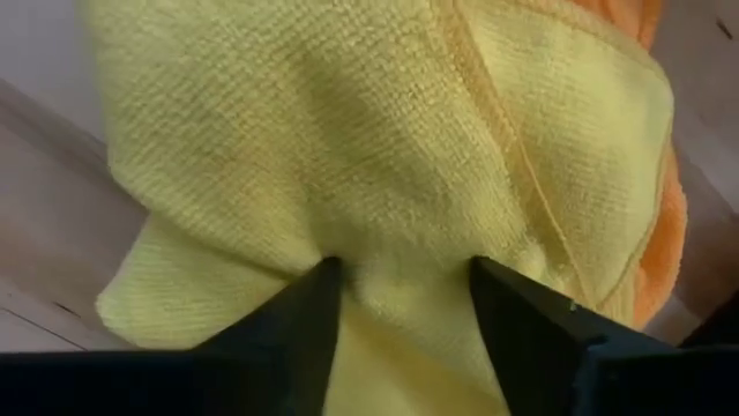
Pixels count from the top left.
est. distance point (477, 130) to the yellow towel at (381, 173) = 26 millimetres.
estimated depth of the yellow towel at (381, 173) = 94 millimetres.
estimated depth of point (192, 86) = 80 millimetres.
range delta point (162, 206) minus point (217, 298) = -20 millimetres.
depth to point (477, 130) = 93 millimetres.
